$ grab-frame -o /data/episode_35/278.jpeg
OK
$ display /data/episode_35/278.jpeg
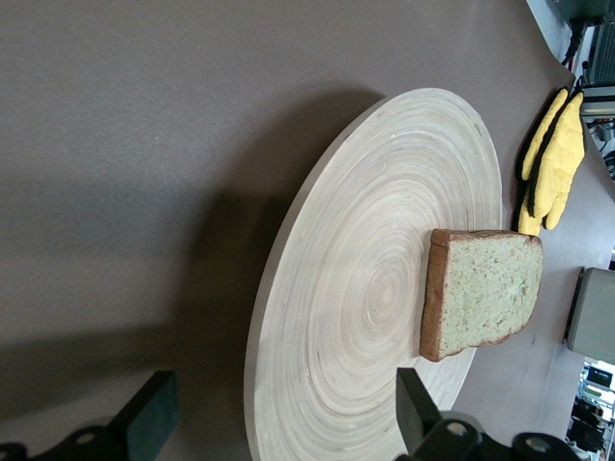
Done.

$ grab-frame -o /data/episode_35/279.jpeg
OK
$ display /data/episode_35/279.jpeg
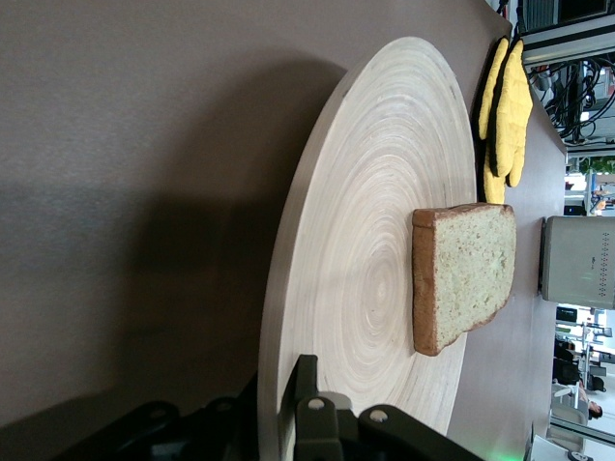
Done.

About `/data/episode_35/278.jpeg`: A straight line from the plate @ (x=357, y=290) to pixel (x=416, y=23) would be 0.201 meters long.
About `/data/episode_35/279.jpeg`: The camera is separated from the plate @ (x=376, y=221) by 0.246 meters.
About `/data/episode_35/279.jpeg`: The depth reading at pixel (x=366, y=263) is 0.239 meters.
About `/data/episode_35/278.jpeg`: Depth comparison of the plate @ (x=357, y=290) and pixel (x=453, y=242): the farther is pixel (x=453, y=242).
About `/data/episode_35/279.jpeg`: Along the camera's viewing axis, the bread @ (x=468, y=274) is 0.311 meters out.
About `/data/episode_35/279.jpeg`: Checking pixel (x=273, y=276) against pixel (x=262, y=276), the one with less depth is pixel (x=273, y=276).
